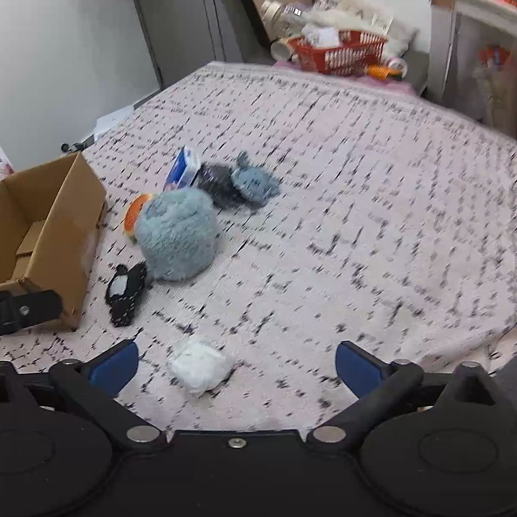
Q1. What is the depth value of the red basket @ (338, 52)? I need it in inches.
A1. 20.2

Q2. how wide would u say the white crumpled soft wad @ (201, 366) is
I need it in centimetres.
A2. 4.5

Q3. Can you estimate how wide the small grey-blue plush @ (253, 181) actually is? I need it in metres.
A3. 0.053

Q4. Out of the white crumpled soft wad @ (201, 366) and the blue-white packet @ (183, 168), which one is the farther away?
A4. blue-white packet

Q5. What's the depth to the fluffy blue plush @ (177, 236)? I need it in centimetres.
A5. 27.1

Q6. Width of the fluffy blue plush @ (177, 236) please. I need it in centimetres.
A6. 7.9

